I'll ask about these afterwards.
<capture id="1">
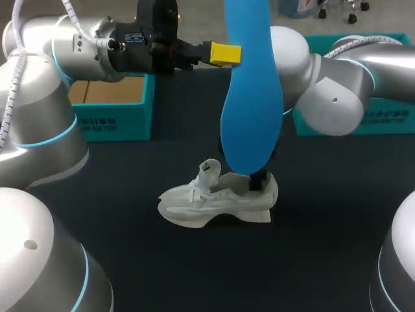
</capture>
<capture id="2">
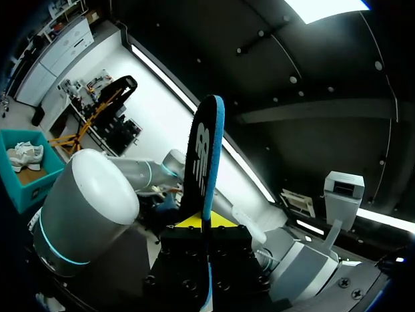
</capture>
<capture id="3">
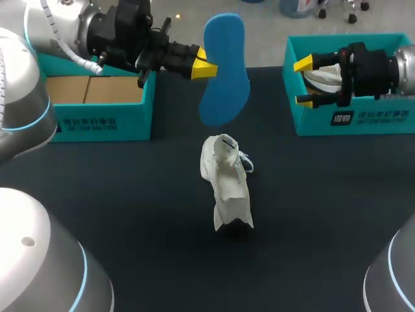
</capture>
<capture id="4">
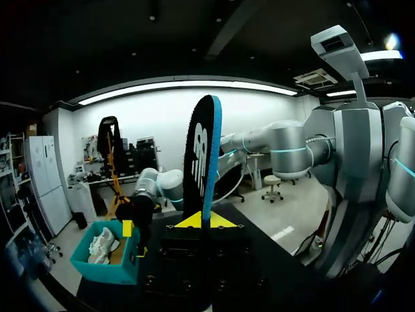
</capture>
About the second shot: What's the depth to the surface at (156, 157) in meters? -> 2.91 m or so.
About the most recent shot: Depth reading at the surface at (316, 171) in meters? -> Close to 0.51 m.
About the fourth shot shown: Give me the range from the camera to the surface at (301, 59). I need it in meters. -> The camera is 2.42 m from the surface at (301, 59).
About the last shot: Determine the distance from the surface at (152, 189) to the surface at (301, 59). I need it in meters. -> I get 4.21 m.
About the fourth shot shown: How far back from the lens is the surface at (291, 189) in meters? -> Roughly 2.64 m.
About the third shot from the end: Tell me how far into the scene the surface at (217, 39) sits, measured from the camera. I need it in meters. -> That's 1.94 m.
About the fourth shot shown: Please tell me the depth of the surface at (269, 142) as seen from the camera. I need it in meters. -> The surface at (269, 142) sits about 0.42 m away.
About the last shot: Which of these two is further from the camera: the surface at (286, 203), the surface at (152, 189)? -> The surface at (286, 203) is farther.
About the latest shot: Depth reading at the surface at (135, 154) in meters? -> 2.50 m.
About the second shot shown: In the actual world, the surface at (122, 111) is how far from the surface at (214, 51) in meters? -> Around 2.15 m, point to point.
